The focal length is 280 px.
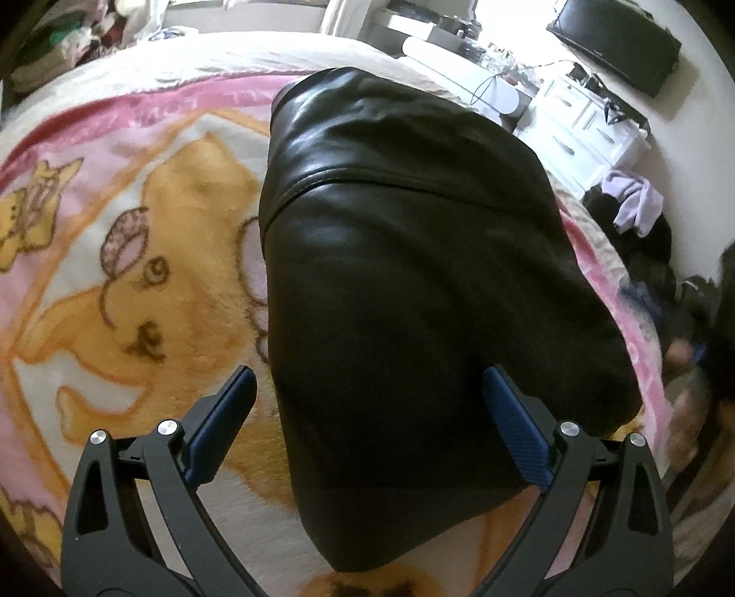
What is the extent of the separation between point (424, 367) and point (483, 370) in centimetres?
2.8

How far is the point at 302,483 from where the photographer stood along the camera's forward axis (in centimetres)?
9.3

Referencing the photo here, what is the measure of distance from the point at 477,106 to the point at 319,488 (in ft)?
5.68

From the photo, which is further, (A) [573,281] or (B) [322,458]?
(A) [573,281]

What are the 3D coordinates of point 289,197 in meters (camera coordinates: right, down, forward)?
(-0.038, -0.047, 0.129)

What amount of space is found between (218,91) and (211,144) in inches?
7.64

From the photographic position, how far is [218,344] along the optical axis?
0.15 meters

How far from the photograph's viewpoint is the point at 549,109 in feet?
3.14

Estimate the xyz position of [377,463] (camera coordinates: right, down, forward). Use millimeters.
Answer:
(4, 61, 88)

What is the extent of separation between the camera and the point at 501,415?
89mm

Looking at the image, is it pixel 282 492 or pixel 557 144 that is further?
pixel 557 144

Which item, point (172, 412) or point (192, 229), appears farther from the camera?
point (192, 229)

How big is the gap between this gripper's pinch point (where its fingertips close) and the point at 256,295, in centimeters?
9.1

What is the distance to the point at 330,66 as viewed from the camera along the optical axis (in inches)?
21.53

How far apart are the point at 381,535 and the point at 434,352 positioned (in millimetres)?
80

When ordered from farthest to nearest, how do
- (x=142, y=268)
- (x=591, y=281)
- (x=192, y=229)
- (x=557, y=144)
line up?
(x=557, y=144) → (x=591, y=281) → (x=192, y=229) → (x=142, y=268)

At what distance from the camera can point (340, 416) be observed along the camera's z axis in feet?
0.30

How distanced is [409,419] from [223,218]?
7.83 inches

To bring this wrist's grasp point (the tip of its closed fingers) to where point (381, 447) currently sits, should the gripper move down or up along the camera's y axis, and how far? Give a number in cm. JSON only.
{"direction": "down", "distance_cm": 2.0}

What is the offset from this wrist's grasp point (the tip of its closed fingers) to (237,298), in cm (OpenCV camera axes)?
(-8.3, -3.1, 3.9)

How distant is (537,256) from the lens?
13.2 cm

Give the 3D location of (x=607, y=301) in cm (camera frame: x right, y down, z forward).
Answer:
(36.8, 1.3, 31.5)

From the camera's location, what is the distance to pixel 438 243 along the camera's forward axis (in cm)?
11.7

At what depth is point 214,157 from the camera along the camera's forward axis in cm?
23.8

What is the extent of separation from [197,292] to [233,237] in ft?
0.18

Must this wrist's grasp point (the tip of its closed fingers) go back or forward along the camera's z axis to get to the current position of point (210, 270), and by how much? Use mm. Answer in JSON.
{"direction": "forward", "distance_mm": 43}

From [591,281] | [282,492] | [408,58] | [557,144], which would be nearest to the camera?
[282,492]
